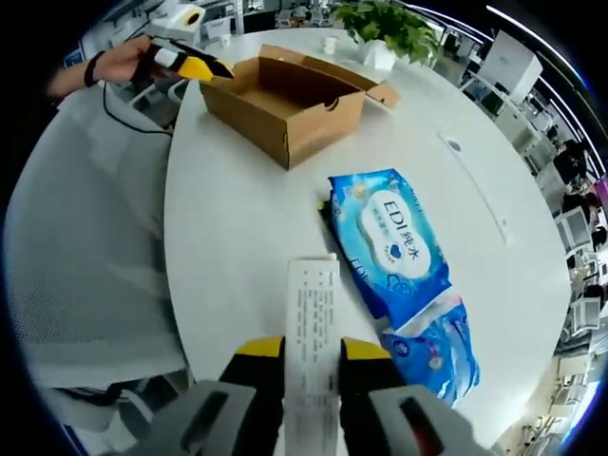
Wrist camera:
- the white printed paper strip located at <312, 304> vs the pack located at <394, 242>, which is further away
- The pack.
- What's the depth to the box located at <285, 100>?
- ~0.339 metres.
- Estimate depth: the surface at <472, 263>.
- ~0.242 metres.
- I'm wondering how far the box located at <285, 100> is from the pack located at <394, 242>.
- ~0.363 metres.
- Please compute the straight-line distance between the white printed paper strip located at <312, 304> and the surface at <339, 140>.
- ~0.294 metres.
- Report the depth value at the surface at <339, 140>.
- ~0.302 metres.
